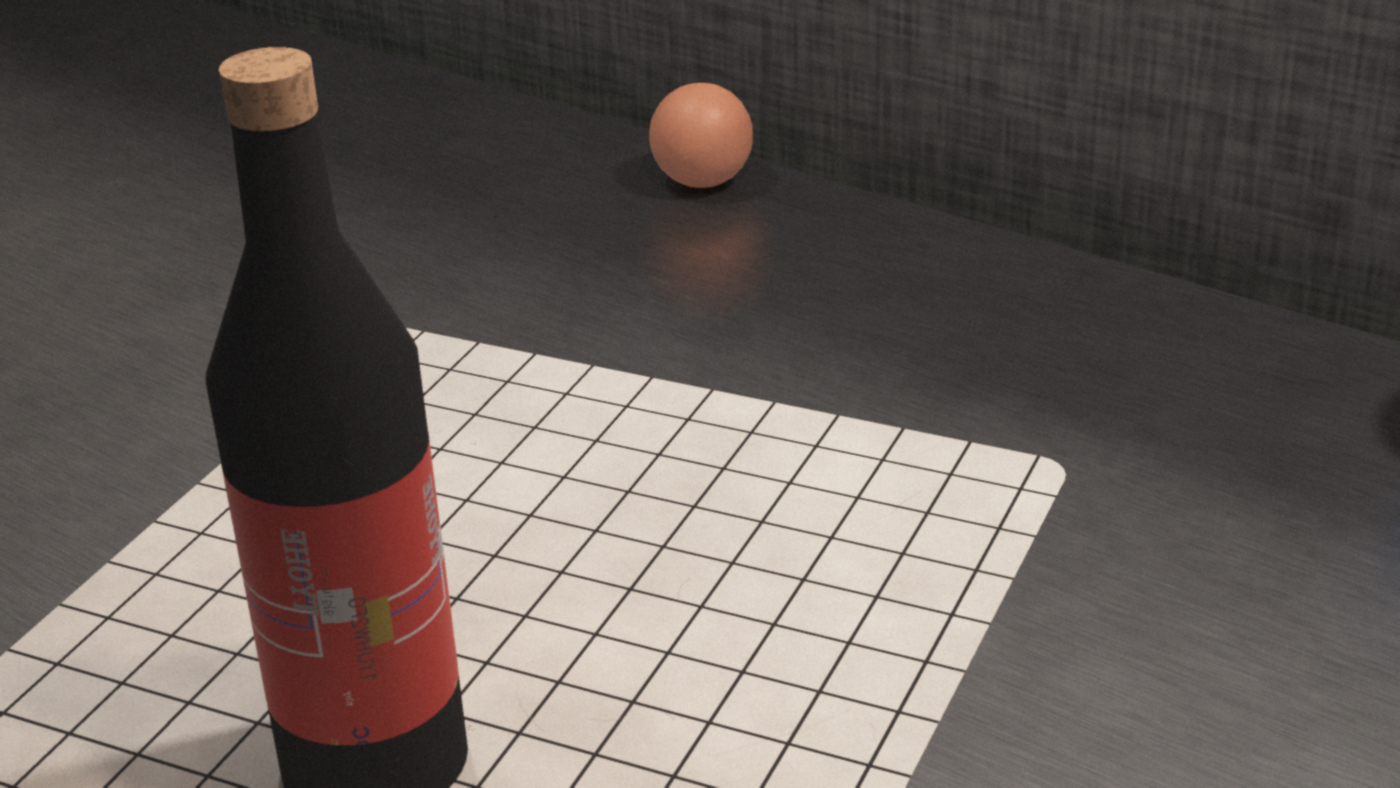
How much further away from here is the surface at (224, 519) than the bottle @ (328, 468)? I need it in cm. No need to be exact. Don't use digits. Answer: twenty-seven centimetres
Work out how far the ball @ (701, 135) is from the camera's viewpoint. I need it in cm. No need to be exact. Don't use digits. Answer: one hundred twenty-three centimetres
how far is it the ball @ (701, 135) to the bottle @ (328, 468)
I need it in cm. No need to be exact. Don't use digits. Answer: fifty-six centimetres
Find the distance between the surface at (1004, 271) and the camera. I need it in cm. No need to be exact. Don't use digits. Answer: one hundred sixteen centimetres
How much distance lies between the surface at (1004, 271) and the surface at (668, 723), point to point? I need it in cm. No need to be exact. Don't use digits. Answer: forty-three centimetres
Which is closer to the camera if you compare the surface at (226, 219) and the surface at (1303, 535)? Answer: the surface at (1303, 535)
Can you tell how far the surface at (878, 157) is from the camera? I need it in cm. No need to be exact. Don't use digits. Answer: one hundred thirty-one centimetres
